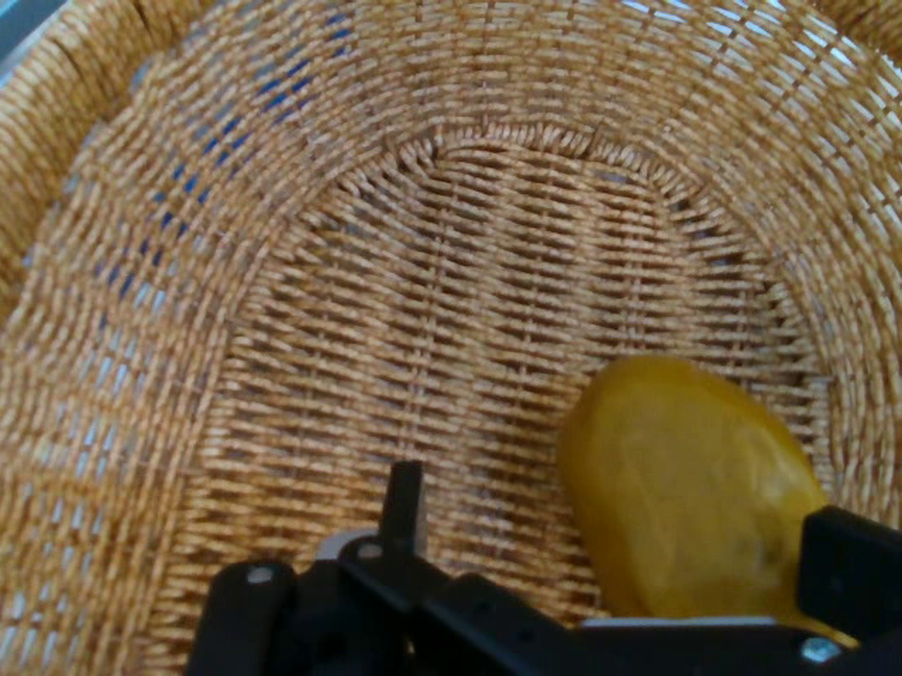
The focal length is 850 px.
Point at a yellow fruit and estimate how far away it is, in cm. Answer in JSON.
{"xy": [694, 489], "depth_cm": 18.4}
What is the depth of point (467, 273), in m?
0.249
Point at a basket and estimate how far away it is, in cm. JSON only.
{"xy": [320, 242], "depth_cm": 24.7}
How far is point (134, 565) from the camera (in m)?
0.210
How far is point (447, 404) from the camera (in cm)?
23.6
